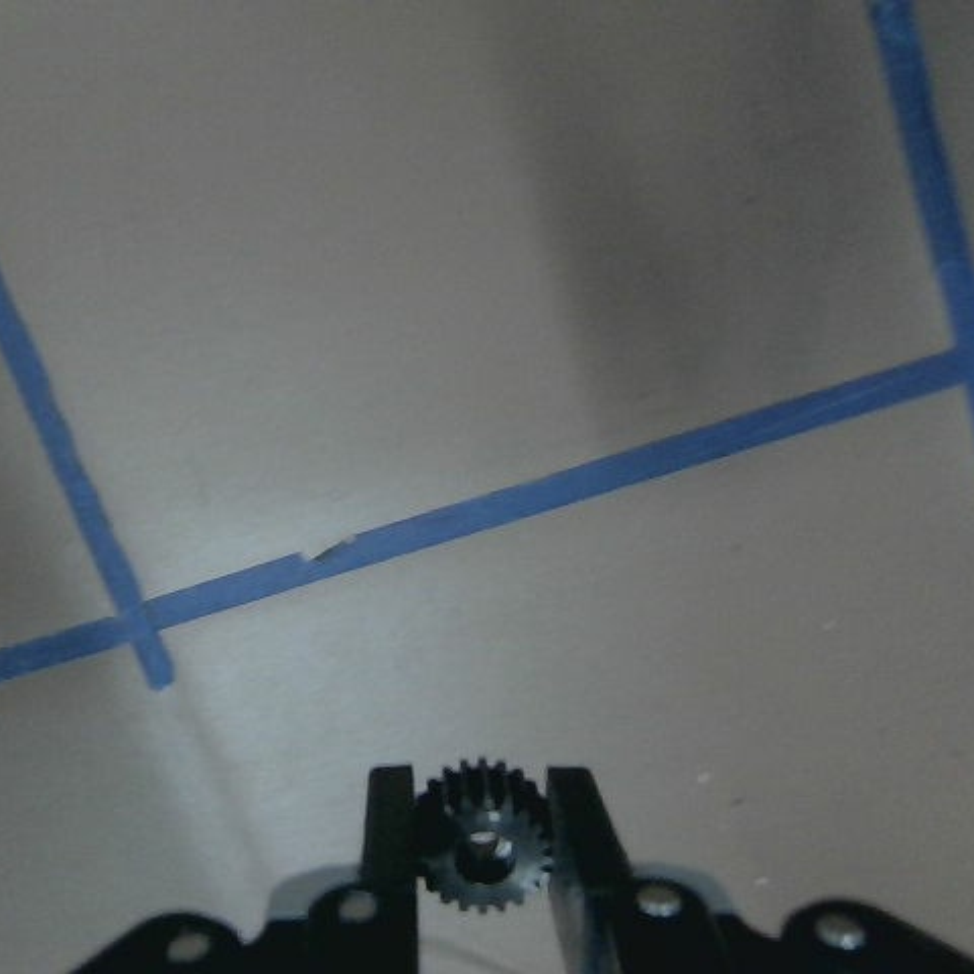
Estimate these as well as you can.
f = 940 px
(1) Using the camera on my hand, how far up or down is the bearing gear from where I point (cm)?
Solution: up: 0.9
